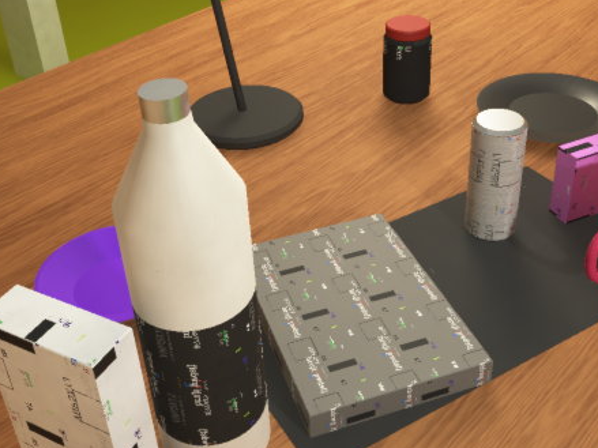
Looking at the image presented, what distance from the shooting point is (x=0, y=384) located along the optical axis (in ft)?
1.774

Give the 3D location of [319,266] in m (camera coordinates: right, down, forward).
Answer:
(0.020, 0.041, 0.772)

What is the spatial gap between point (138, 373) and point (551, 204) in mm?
528

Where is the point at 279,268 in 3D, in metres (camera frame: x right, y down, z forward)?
(-0.019, 0.043, 0.771)

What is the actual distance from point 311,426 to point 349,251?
0.683ft

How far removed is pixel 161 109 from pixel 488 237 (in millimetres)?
468

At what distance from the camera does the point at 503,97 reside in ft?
3.514

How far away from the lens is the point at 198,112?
1.060 metres

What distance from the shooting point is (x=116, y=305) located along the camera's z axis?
77.3 cm

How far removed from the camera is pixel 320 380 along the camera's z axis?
0.654 meters

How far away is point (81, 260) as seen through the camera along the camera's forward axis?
0.823m

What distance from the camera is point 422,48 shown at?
1.036 m

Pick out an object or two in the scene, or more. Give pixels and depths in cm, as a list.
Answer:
- box (586, 176): 82.0 cm
- jar (406, 59): 104.0 cm

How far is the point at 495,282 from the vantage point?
780 millimetres
